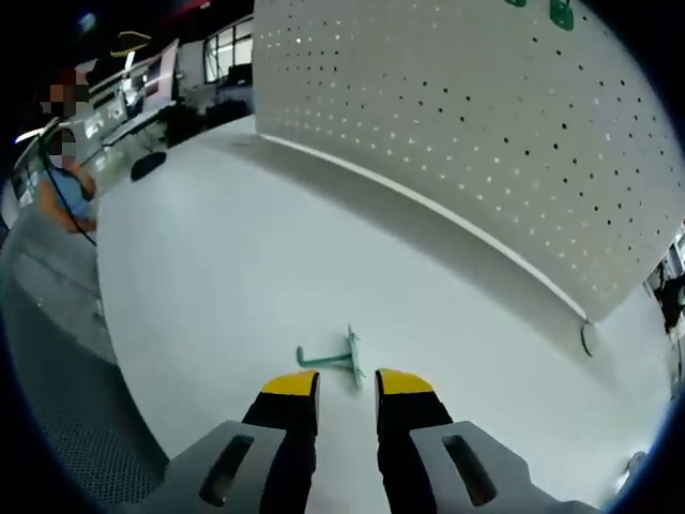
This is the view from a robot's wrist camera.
### Which is nearer to us in this shot, the spot at pixel (x=320, y=166) or the spot at pixel (x=437, y=350)?
spot at pixel (x=437, y=350)

### What's the difference between how far the spot at pixel (x=359, y=254) is and how far the spot at pixel (x=274, y=334) is from the camera in centimetres? Digits only.
5.7

### Let me check the distance from the spot at pixel (x=320, y=166) to the spot at pixel (x=260, y=229). I need it in centimetres. Digits only.
15.7

### How much distance separates the camera from the spot at pixel (x=493, y=295) in centimetres? Digits only.
19.8

### Find how much deeper the spot at pixel (x=260, y=229) is than the spot at pixel (x=345, y=367) in this image. I need it in centimetres. Digits only.
7.9

### How far does the spot at pixel (x=274, y=334) sit from the spot at pixel (x=359, y=254) in centimetres? Digits only.
10.7

